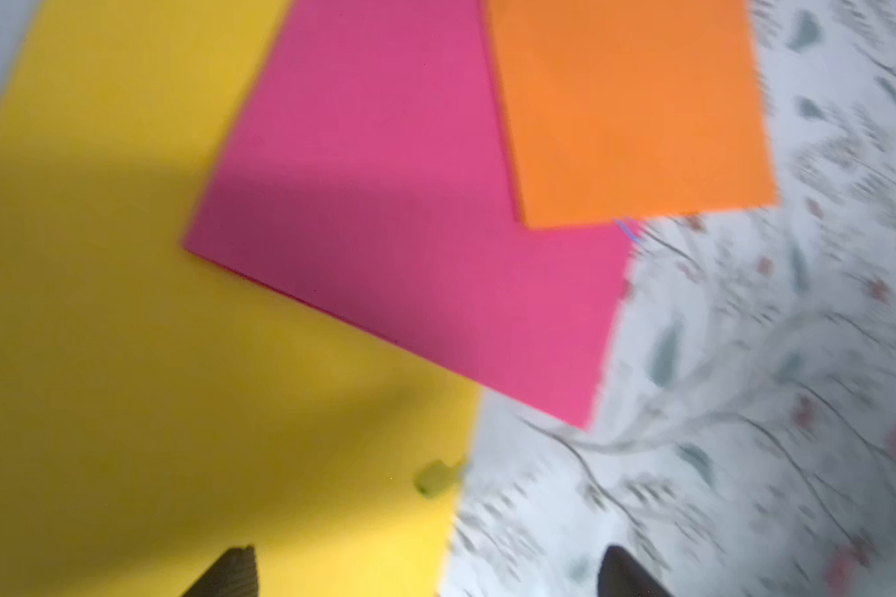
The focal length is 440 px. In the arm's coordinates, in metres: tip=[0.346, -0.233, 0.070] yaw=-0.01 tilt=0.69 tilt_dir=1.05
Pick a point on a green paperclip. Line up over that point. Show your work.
Green paperclip: at (435, 477)
Spot straight below the gripper: (367, 510)
Error right in the image ≈ 0.022 m
Error up in the image ≈ 0.007 m
Image right, in the arm's axes = (cos(yaw), sin(yaw)) = (cos(-0.01), sin(-0.01)) = (1.000, -0.010)
Image up, in the arm's axes = (-sin(yaw), cos(yaw)) = (0.010, 1.000)
Move = error right * image right + error up * image up = 0.022 * (1.000, -0.010) + 0.007 * (0.010, 1.000) = (0.022, 0.007) m
New position = tip + move = (0.346, -0.233) + (0.022, 0.007) = (0.368, -0.226) m
Distance to move = sqrt(0.022^2 + 0.007^2) = 0.023 m
Already lined up (within 0.02 m)? 0.023 >= 0.02, so no
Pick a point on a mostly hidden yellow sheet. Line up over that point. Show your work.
Mostly hidden yellow sheet: at (98, 368)
Spot straight below the gripper: (367, 510)
Error right in the image ≈ -0.073 m
Error up in the image ≈ 0.040 m
Image right, in the arm's axes = (cos(yaw), sin(yaw)) = (cos(-0.01), sin(-0.01)) = (1.000, -0.010)
Image up, in the arm's axes = (-sin(yaw), cos(yaw)) = (0.010, 1.000)
Move = error right * image right + error up * image up = -0.073 * (1.000, -0.010) + 0.040 * (0.010, 1.000) = (-0.073, 0.041) m
New position = tip + move = (0.346, -0.233) + (-0.073, 0.041) = (0.273, -0.192) m
Distance to move = sqrt((-0.073)^2 + 0.041^2) = 0.084 m
Already lined up (within 0.02 m)? 0.084 >= 0.02, so no
